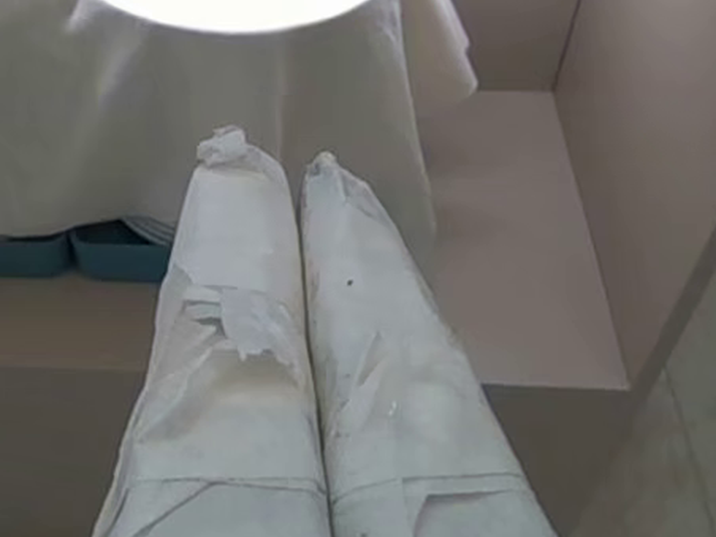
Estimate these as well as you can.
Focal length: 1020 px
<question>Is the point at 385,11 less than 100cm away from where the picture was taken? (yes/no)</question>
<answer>Yes</answer>
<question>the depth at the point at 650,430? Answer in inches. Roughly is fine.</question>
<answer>Roughly 50in</answer>
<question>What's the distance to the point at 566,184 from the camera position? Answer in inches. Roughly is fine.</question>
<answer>Roughly 37in</answer>
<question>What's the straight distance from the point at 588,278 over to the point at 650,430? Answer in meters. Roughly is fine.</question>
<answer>Roughly 0.46m</answer>
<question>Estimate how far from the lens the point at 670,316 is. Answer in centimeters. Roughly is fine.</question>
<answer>Roughly 73cm</answer>
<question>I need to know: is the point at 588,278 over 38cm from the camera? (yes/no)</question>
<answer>Yes</answer>
